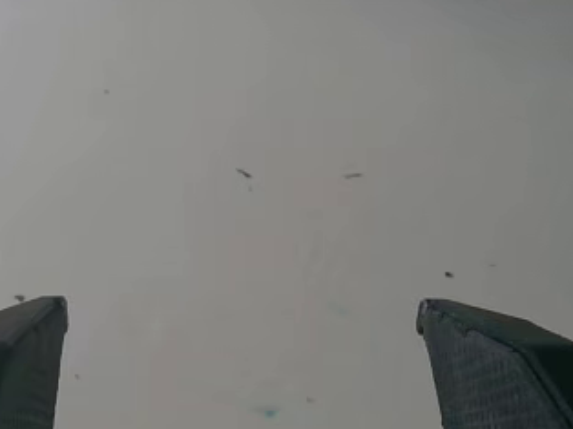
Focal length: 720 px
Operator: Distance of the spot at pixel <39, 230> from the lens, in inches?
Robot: Its depth is about 8.4 in.
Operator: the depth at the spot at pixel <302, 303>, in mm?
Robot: Close to 199 mm.
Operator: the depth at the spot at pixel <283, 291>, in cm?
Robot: I'd estimate 20.2 cm.
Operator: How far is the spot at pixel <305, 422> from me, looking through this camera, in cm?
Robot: The spot at pixel <305, 422> sits about 17.3 cm away.
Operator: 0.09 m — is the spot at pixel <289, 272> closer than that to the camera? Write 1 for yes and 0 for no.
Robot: 0
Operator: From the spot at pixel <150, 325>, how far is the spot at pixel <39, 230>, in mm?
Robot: Just about 52 mm.
